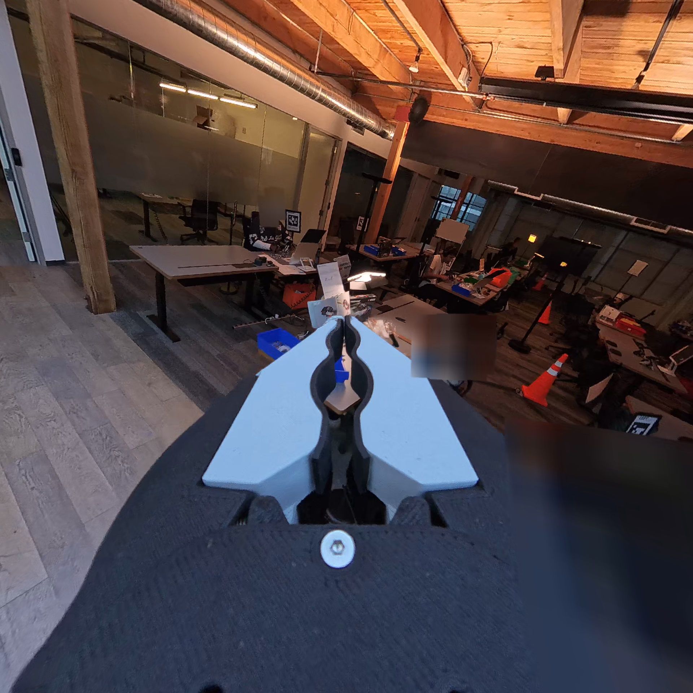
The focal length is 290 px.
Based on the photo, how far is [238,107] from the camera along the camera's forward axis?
423.9cm

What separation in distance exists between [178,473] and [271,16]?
597.3 centimetres

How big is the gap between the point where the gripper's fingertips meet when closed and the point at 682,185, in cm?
569.3

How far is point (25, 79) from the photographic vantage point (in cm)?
282.6

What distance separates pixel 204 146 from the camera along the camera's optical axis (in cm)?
413.6

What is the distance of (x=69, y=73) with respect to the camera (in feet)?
6.67

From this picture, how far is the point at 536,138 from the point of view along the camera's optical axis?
4.23 metres

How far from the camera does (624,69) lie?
293.8 cm

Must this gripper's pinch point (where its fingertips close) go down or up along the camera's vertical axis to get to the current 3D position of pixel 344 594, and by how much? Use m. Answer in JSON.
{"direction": "down", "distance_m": 0.053}

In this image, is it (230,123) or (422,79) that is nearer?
(230,123)

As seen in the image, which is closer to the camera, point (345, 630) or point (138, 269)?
point (345, 630)

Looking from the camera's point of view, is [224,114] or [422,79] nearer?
[224,114]

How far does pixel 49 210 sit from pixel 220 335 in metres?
2.39

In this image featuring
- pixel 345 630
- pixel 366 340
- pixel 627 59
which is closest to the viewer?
pixel 345 630

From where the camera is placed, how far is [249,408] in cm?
8.3

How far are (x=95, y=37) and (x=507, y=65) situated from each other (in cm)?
452.2

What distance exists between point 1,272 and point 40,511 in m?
3.12

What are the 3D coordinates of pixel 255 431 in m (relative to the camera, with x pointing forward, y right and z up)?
(0.077, -0.024, -0.022)

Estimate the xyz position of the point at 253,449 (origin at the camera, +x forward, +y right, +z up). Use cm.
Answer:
(7.2, -2.3, -2.5)

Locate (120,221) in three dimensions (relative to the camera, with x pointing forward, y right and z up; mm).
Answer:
(4192, -3265, 1798)

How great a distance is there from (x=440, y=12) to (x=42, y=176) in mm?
4402

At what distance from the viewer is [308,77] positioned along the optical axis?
380.4cm

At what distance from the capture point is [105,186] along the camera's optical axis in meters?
3.51

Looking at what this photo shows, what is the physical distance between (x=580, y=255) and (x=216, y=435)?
5.81 m

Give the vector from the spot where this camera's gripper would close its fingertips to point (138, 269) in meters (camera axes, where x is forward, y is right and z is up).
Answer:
(3.797, -2.831, 1.028)

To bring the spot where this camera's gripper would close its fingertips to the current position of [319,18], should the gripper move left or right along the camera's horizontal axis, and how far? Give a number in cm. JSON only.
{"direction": "left", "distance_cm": 29.2}

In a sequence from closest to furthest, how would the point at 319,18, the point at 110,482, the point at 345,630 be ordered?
the point at 345,630 → the point at 110,482 → the point at 319,18
